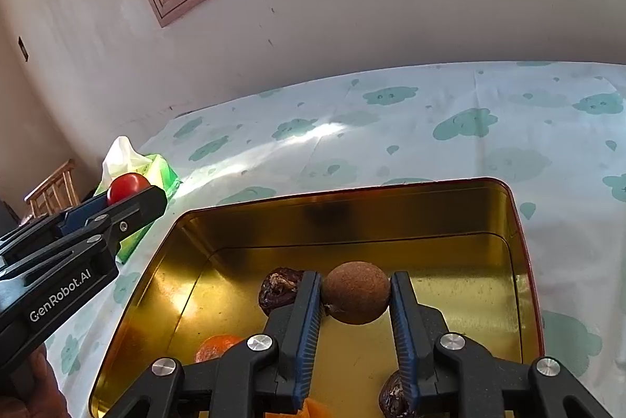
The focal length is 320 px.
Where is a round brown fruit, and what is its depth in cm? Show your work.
Pixel: (356, 290)
Endpoints: (355, 261), (355, 324)
Apparent span = 324 - 261 = 63 px
Actual span ≈ 2.3 cm
Distance from the camera = focal length * actual span / apparent span = 320 * 2.3 / 63 = 11.7 cm
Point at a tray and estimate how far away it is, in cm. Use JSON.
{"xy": [455, 234], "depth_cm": 19.7}
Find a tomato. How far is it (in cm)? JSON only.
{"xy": [129, 184], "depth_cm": 15.4}
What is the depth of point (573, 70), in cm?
31.2
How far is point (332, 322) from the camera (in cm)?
18.4
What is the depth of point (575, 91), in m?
0.280
